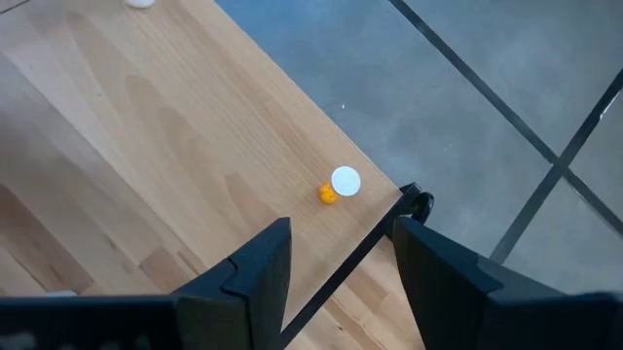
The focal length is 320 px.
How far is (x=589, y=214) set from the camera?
1696 mm

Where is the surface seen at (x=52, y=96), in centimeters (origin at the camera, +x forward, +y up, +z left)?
(29.2, 7.4, 24.9)

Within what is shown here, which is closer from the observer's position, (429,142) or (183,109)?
(183,109)

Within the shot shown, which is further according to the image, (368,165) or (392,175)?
(392,175)

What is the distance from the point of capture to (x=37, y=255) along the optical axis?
38.4 cm

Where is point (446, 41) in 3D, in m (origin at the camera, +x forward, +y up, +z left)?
(1.764, 0.758, -0.723)

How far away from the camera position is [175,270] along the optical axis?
41.7 cm

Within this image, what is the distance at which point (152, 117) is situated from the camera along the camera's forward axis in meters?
0.312

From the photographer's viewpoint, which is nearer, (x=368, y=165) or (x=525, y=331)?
(x=525, y=331)

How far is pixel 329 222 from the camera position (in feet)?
1.062

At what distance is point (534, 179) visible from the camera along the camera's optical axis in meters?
1.668

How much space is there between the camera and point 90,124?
29.4 centimetres

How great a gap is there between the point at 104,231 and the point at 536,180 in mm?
1921

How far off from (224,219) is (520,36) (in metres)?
2.286

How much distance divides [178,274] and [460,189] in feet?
4.693

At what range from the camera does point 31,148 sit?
1.348 feet

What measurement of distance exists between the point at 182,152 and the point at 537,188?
1.875 metres

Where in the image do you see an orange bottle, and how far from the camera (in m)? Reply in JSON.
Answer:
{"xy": [335, 185], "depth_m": 0.269}
